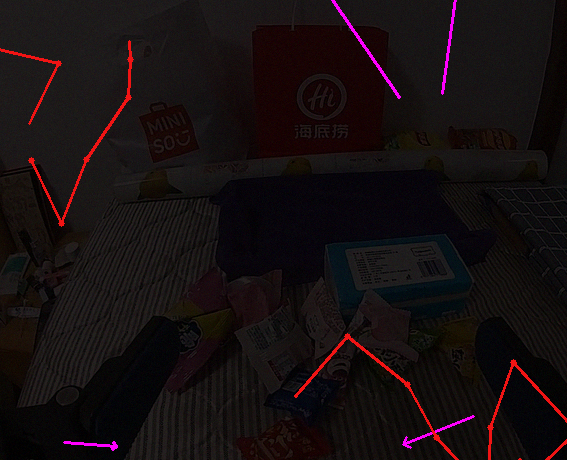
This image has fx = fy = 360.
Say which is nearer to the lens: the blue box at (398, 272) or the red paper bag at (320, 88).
blue box
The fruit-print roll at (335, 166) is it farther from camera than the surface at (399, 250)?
yep
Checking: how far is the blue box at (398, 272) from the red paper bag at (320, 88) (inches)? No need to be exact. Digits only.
14
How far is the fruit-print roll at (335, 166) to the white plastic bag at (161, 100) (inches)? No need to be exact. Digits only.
12
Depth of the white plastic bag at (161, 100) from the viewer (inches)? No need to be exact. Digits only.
21
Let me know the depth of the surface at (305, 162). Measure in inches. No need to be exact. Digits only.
23
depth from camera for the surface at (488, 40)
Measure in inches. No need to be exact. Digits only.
23
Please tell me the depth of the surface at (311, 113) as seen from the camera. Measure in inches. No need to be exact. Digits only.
23
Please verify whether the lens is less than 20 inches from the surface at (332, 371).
yep
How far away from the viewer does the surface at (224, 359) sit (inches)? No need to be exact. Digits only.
14
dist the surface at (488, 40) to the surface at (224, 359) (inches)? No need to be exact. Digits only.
31
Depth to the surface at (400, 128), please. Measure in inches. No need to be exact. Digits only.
29
